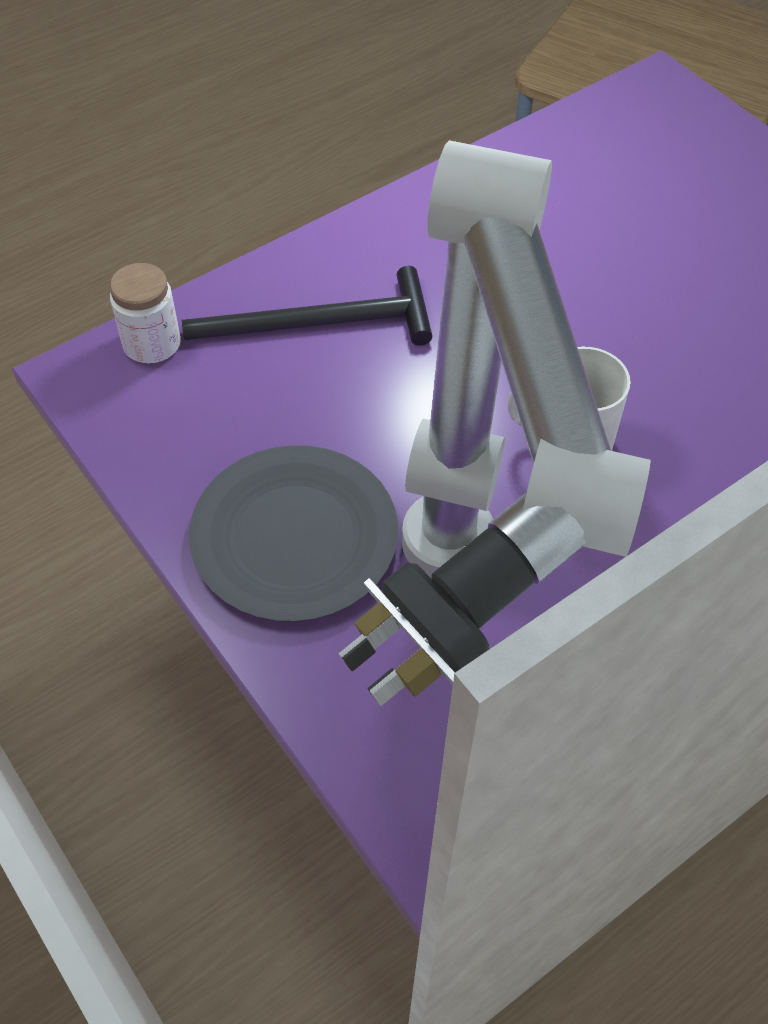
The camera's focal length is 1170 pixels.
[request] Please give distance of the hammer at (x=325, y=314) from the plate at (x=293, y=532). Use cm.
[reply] 31 centimetres
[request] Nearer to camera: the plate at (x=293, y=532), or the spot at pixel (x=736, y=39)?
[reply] the plate at (x=293, y=532)
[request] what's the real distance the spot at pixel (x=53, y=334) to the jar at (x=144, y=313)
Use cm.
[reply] 109 centimetres
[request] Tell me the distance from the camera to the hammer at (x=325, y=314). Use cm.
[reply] 143 centimetres
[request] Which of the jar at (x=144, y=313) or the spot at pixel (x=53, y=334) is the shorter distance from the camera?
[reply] the jar at (x=144, y=313)
